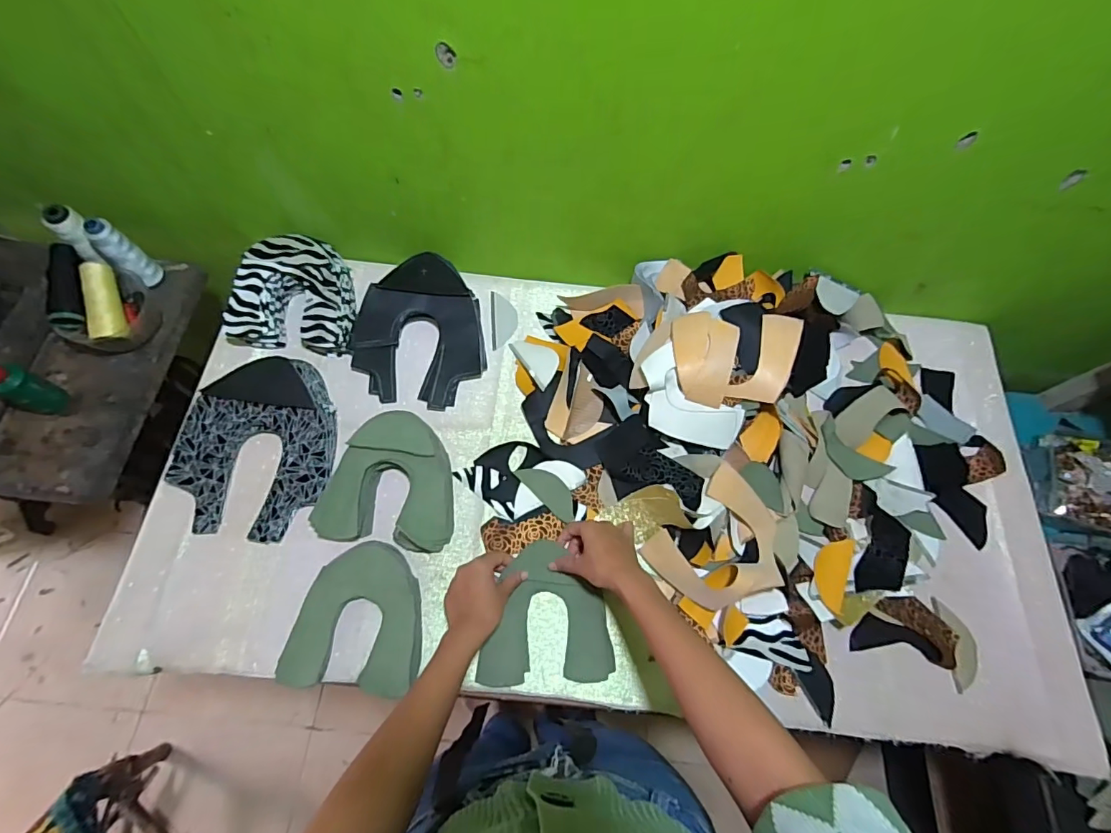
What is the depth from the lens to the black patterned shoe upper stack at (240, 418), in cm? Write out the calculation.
Opposite edges: (260, 358), (260, 542)
Real size across the line of sight ~ 24.5 cm
Size in the image = 542 - 358 = 184 px
Focal length ~ 490 px
Distance from the camera = focal length * real size / size in the image = 490 * 24.5 / 184 = 65.2 cm
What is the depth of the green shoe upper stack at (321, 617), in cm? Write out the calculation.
Opposite edges: (376, 541), (376, 695)
Real size across the line of sight ~ 18.7 cm
Size in the image = 695 - 541 = 154 px
Distance from the camera = focal length * real size / size in the image = 490 * 18.7 / 154 = 59.5 cm
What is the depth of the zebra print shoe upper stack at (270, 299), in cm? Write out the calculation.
Opposite edges: (222, 314), (357, 313)
Real size across the line of sight ~ 20.1 cm
Size in the image = sqrt((357 - 222)**2 + (314 - 313)**2) = 135 px
Distance from the camera = focal length * real size / size in the image = 490 * 20.1 / 135 = 73.0 cm
